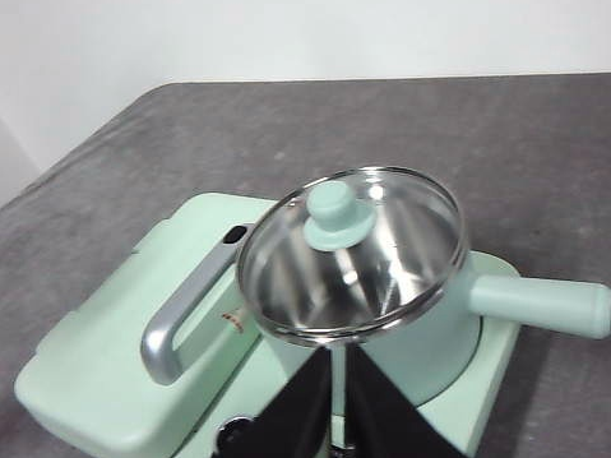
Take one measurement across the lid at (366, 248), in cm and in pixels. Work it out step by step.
True size: about 15.2 cm
Endpoints: (243, 298), (459, 212)
Size in pixels = sqrt((459 - 243)^2 + (298 - 212)^2) = 232 px
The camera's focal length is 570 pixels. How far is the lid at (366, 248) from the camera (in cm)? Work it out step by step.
Distance from the camera = focal length * true size / size in pixels = 570 * 15.2 / 232 = 37.3 cm
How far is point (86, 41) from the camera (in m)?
1.13
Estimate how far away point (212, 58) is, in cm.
100.2
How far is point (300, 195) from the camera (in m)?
0.41
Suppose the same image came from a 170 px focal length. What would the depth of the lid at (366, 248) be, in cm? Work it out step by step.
Distance from the camera = focal length * true size / size in pixels = 170 * 15.2 / 232 = 11.1 cm
